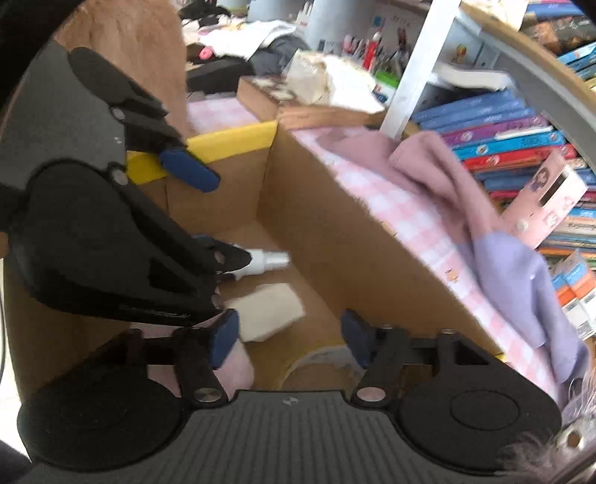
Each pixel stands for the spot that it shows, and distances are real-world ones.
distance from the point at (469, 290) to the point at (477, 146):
28.7 centimeters
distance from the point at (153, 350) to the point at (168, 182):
14.0 centimeters
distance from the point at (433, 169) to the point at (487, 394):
37.7 centimeters
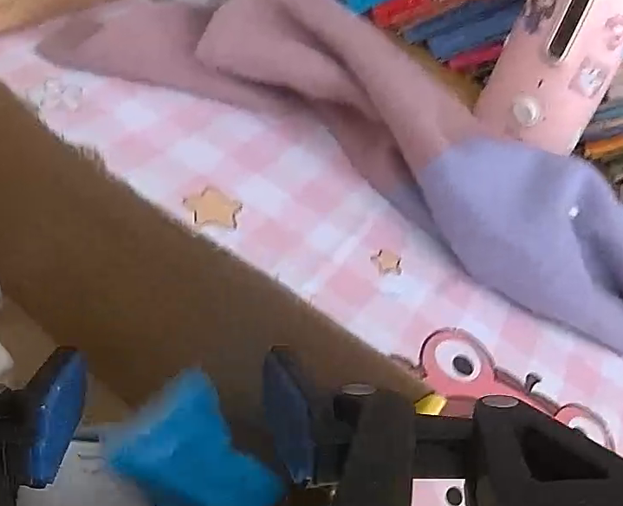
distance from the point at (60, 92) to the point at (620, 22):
39.4 centimeters
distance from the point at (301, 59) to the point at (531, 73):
16.6 centimeters
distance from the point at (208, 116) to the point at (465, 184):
18.6 centimeters
